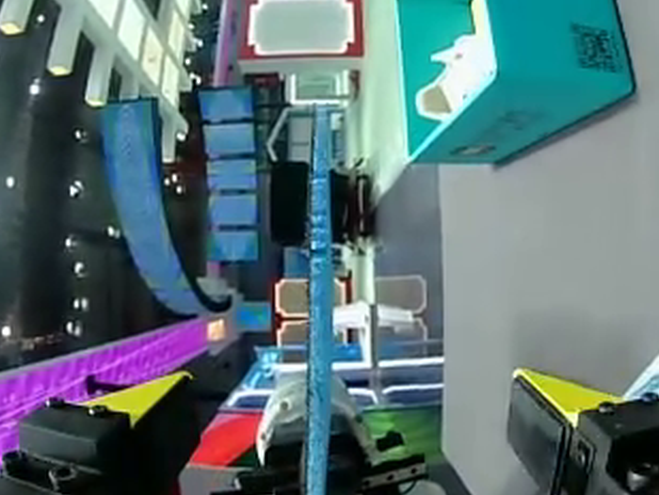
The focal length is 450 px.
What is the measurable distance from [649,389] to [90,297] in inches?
341.21

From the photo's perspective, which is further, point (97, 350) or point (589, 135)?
point (97, 350)

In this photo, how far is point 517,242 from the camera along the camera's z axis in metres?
0.593

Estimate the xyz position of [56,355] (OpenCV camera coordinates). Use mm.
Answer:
(-4680, 1907, 6595)

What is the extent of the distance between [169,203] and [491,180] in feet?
25.612

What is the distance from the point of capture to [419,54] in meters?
0.658

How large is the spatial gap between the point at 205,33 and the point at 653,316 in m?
9.075

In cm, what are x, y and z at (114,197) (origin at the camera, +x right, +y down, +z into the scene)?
(-386.9, -84.6, 743.1)

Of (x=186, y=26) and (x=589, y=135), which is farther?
(x=186, y=26)

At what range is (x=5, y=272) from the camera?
5.403m

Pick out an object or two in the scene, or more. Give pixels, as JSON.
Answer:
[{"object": "insole", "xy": [327, 282]}]

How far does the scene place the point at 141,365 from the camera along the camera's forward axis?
778.6 cm

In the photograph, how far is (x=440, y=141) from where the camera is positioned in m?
0.517

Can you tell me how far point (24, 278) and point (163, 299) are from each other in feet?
8.929

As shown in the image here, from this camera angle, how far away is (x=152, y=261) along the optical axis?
7.733 meters

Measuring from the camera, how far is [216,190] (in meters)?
7.575

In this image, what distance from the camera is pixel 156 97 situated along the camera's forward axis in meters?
7.671

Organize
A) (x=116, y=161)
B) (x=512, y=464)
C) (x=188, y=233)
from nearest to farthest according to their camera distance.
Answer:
(x=512, y=464)
(x=116, y=161)
(x=188, y=233)
